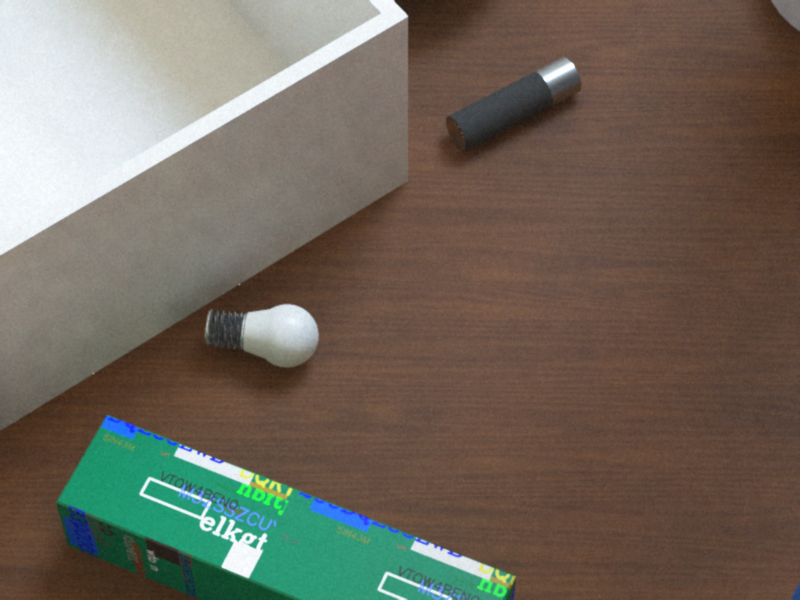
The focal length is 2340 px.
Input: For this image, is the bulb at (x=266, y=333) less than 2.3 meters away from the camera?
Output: yes
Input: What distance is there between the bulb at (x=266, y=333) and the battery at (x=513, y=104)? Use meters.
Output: 0.170
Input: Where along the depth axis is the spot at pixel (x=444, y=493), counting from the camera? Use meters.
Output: 0.996
